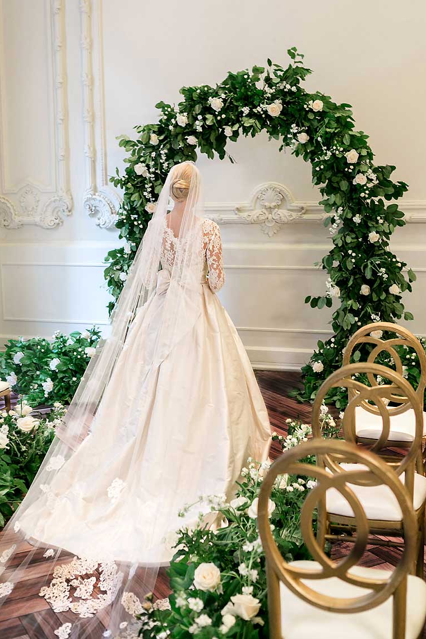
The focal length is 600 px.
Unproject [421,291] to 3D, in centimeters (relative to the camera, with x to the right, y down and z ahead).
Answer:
(186, -25, 538)

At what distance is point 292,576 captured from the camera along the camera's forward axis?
1320 millimetres

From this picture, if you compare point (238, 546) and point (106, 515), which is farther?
point (106, 515)

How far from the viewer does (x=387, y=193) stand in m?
4.49

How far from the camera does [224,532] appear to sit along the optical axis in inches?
90.3

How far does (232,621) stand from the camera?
63.0 inches

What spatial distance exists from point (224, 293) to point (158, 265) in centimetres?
274

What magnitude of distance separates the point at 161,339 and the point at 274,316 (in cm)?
282

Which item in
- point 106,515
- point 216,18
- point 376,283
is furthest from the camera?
point 216,18

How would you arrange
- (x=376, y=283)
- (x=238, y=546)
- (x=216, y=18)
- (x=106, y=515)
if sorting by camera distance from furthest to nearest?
(x=216, y=18) → (x=376, y=283) → (x=106, y=515) → (x=238, y=546)

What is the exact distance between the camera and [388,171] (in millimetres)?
4482

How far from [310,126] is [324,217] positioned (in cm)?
112

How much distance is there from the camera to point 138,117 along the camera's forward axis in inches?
233

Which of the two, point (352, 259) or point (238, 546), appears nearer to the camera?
point (238, 546)

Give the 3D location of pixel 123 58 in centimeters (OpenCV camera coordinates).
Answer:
(-88, -254, 585)

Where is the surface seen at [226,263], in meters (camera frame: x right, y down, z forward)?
(0.13, -0.54, 5.81)

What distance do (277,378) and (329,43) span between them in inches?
119

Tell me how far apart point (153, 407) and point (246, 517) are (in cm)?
90

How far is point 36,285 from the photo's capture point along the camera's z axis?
6.38m

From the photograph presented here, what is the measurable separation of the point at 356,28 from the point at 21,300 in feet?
13.9

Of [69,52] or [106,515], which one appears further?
[69,52]

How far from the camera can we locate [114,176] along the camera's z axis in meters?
6.05

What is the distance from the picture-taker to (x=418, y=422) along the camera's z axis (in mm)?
1888
